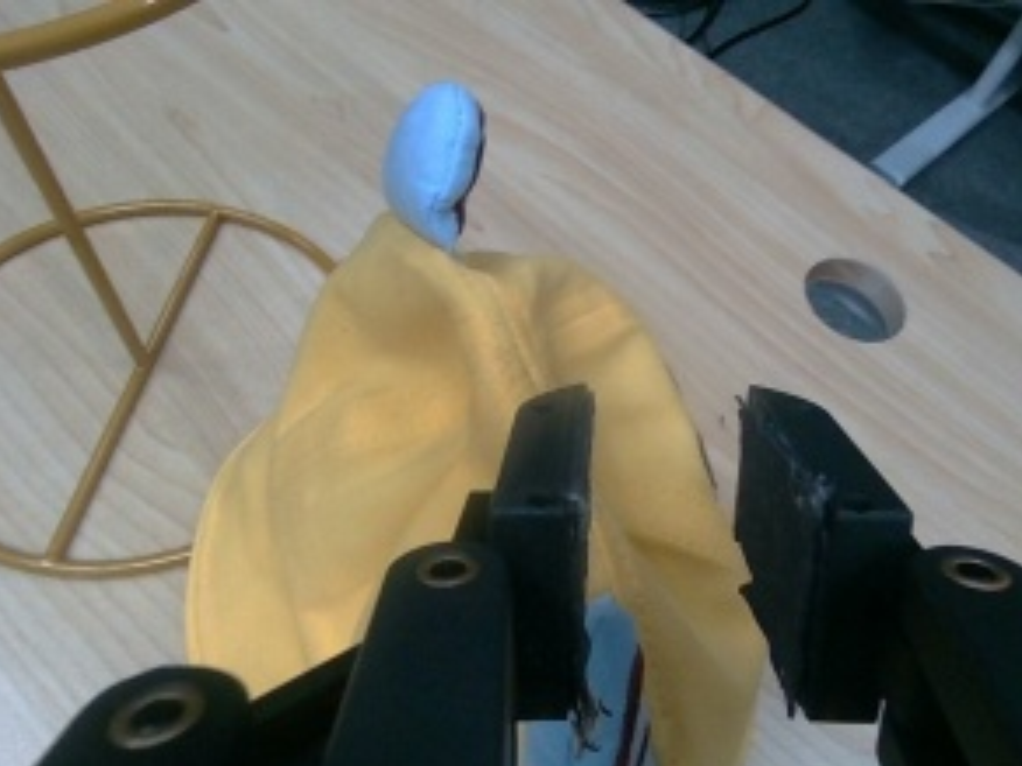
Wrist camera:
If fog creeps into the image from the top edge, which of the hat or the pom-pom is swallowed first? The pom-pom.
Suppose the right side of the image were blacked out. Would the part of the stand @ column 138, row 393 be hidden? No.
